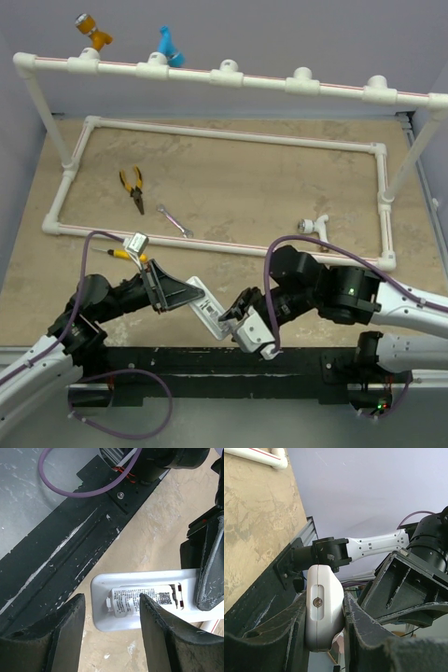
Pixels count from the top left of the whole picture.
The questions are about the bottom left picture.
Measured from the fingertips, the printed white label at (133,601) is 3 cm away.
